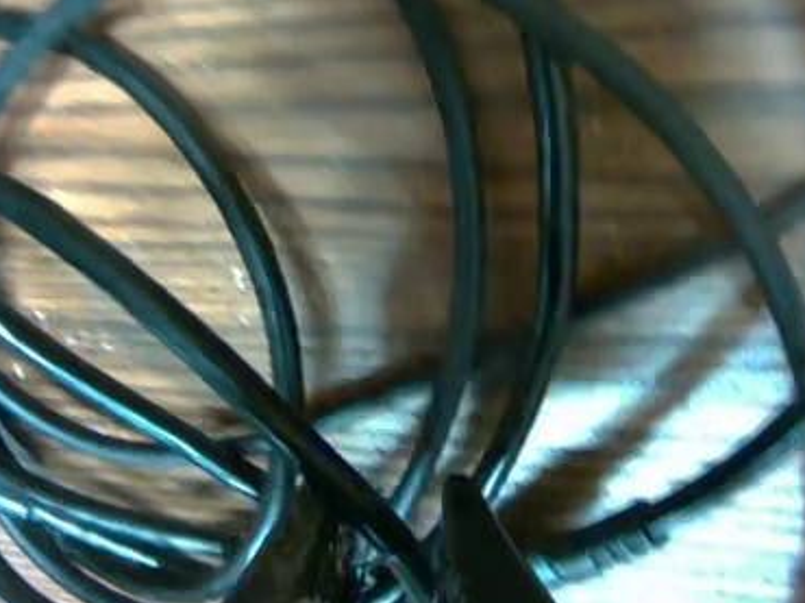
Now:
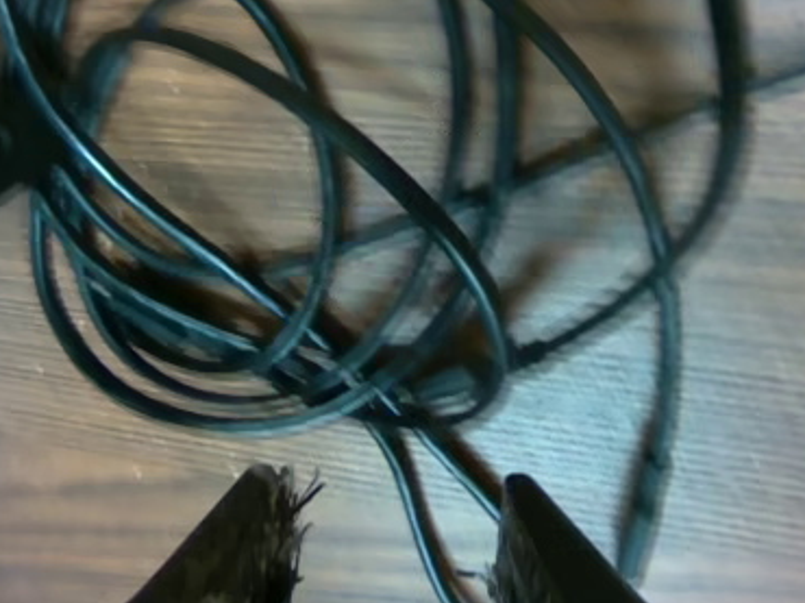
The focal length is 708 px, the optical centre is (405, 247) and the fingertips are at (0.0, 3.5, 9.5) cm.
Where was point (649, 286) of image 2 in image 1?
[790, 436]
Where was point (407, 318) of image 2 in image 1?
[422, 500]
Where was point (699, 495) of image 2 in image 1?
out of view
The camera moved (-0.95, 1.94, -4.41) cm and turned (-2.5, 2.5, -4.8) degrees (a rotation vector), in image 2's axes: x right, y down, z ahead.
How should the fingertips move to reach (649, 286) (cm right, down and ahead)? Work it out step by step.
In image 1: (790, 436)
Lens distortion: small
Without the rotation = (790, 436) rotated by (2.5, -2.5, 4.8) degrees = (732, 429)
Shift in y = 429 - 286 = 143 px
Pixels from centre = 429 - 247 = 182 px
Depth = (focal length * move down - pixels from centre * move ahead) / shift = (708 * 1.94 - 182 * (-4.41)) / 143 = (1373.52 - (-802.62)) / 143 = 2176.14 / 143 = 15.2 cm
Right of the camera = (x - centre x) * depth / focal length = (649 - 405) * 15.2 / 708 = 5.2 cm
Down from the camera = (y - centre y) * depth / focal length = (286 - 247) * 15.2 / 708 = 0.8 cm
From the fingertips = (right, down, depth) - fingertips = (5.2, 0.8, 15.2) - (0.0, 3.5, 9.5) = (5.2, -2.7, 5.7) cm
Would closing now pinch that exact spot? no
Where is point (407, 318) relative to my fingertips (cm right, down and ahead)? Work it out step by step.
In image 1: (422, 500)
Lens distortion: small
Without the rotation = (422, 500) rotated by (2.5, -2.5, 4.8) degrees = (371, 465)
Shift in y = 465 - 318 = 147 px
Pixels from centre = 465 - 247 = 218 px
Depth = (focal length * move down - pixels from centre * move ahead) / shift = (708 * 1.94 - 218 * (-4.41)) / 147 = (1373.52 - (-961.38)) / 147 = 2334.9 / 147 = 15.9 cm
Right of the camera = (x - centre x) * depth / focal length = (407 - 405) * 15.9 / 708 = 0.0 cm
Down from the camera = (y - centre y) * depth / focal length = (318 - 247) * 15.9 / 708 = 1.6 cm
From the fingertips = (right, down, depth) - fingertips = (0.0, 1.6, 15.9) - (0.0, 3.5, 9.5) = (0.0, -1.9, 6.4) cm
Would closing now pinch that exact spot? no
